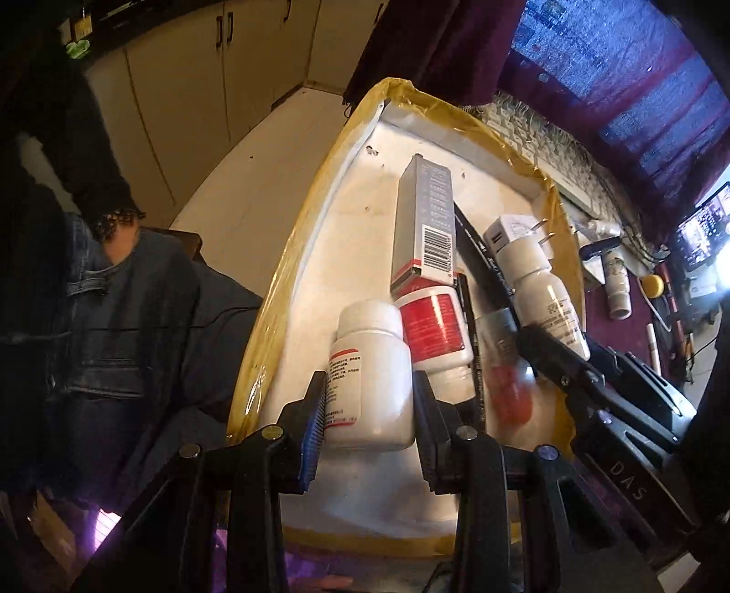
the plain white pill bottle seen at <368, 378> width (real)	33 mm
